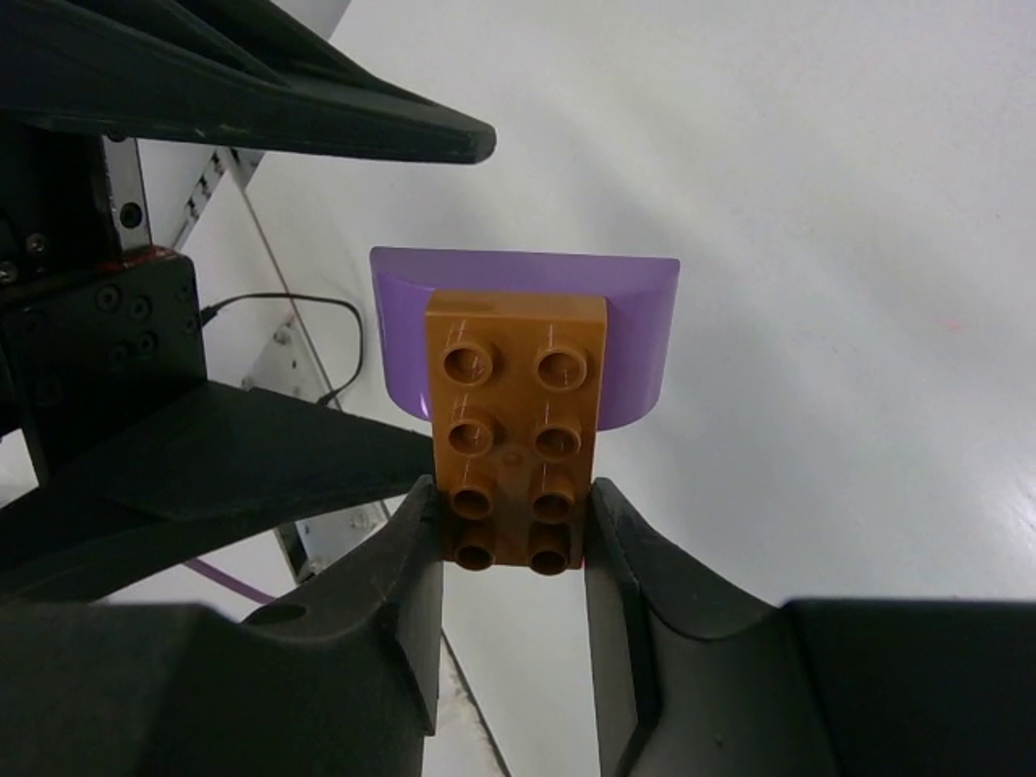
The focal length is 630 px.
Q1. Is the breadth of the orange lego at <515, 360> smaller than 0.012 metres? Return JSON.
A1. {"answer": false}

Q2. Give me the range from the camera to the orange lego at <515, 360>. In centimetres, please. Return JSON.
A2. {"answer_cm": 11.0}

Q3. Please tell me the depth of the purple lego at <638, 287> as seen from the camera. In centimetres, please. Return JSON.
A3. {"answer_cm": 11.3}

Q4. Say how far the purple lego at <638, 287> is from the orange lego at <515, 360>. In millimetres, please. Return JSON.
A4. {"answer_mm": 26}

